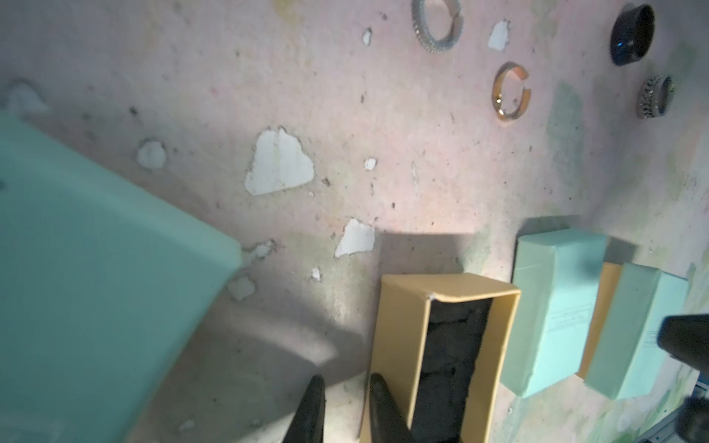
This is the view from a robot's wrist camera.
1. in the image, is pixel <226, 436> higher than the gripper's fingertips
no
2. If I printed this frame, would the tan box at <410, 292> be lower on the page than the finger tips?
no
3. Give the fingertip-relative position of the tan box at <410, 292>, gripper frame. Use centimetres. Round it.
2 centimetres to the right / 4 centimetres up / 0 centimetres forward
